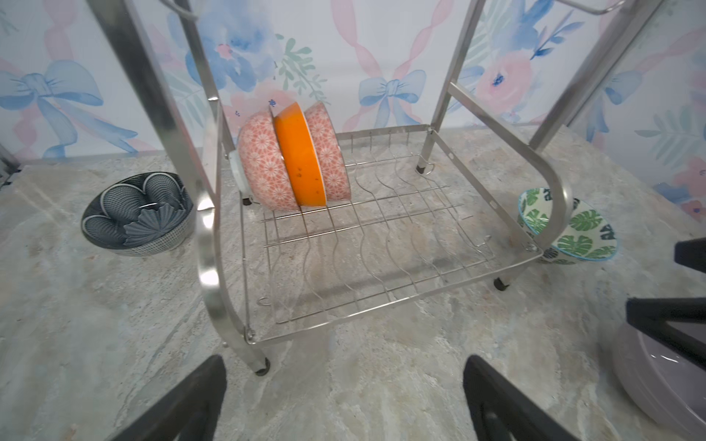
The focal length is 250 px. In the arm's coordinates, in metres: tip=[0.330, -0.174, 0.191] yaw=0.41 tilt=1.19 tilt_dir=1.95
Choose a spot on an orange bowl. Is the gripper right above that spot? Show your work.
Orange bowl: at (290, 123)
Going straight down, the gripper lands at: (333, 424)
Offset right in the picture ≈ -0.054 m
Offset up in the picture ≈ 0.220 m
Picture right, in the arm's axes = (cos(yaw), sin(yaw)) = (cos(0.41), sin(0.41)) = (0.917, 0.399)
Picture up, in the arm's axes = (-sin(yaw), cos(yaw)) = (-0.399, 0.917)
Move = offset right * picture right + offset up * picture up = -0.054 * (0.917, 0.399) + 0.220 * (-0.399, 0.917) = (-0.137, 0.180) m
Goal = tip + move = (0.330, -0.174) + (-0.137, 0.180) = (0.193, 0.006) m
Distance to move = sqrt((-0.137)^2 + 0.180^2) = 0.226 m
Lined up (within 0.02 m)? 0.226 >= 0.02, so no
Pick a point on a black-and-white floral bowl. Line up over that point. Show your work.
Black-and-white floral bowl: at (138, 219)
Going straight down, the gripper lands at: (333, 424)
Offset right in the picture ≈ -0.264 m
Offset up in the picture ≈ 0.203 m
Picture right, in the arm's axes = (cos(yaw), sin(yaw)) = (cos(0.41), sin(0.41)) = (0.917, 0.399)
Picture up, in the arm's axes = (-sin(yaw), cos(yaw)) = (-0.399, 0.917)
Move = offset right * picture right + offset up * picture up = -0.264 * (0.917, 0.399) + 0.203 * (-0.399, 0.917) = (-0.323, 0.081) m
Goal = tip + move = (0.330, -0.174) + (-0.323, 0.081) = (0.007, -0.093) m
Distance to move = sqrt((-0.323)^2 + 0.081^2) = 0.333 m
Lined up to begin with (within 0.02 m)? 0.333 >= 0.02, so no
